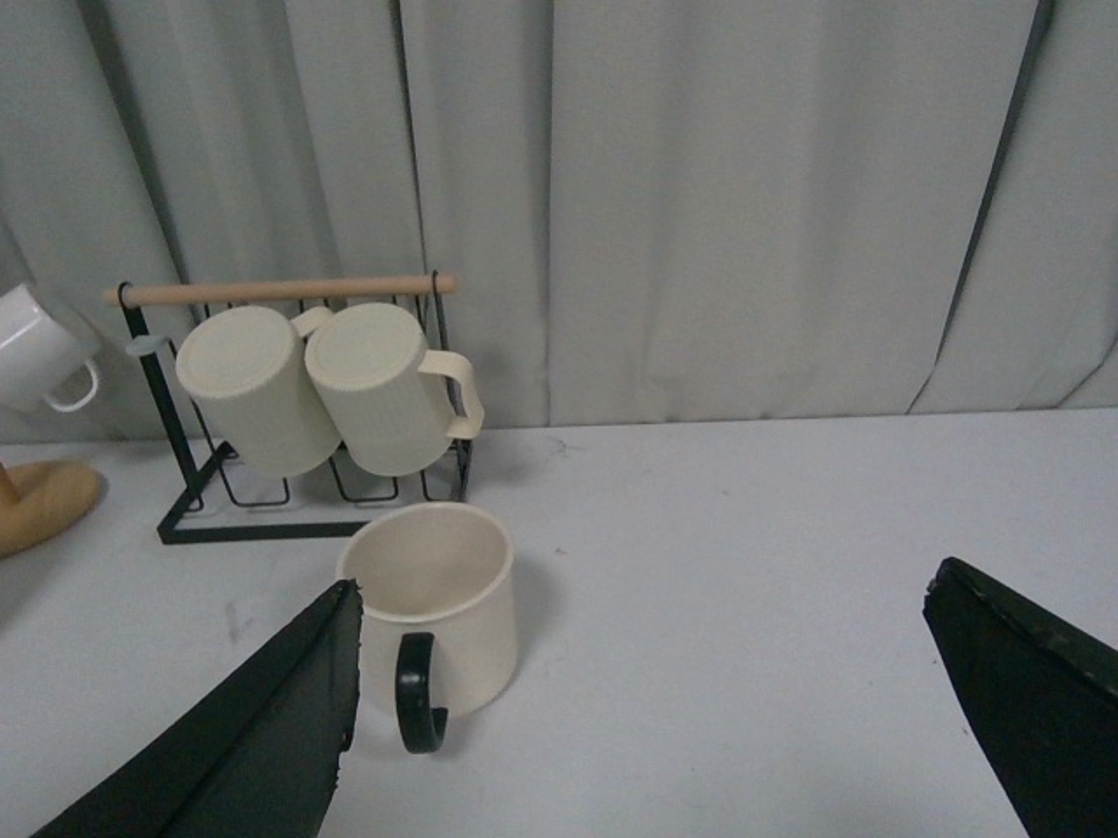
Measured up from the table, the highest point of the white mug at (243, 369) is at 17 cm.
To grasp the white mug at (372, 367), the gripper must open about 9 cm.
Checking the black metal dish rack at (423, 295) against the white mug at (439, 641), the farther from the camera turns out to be the black metal dish rack.
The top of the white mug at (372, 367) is 17 cm above the table.
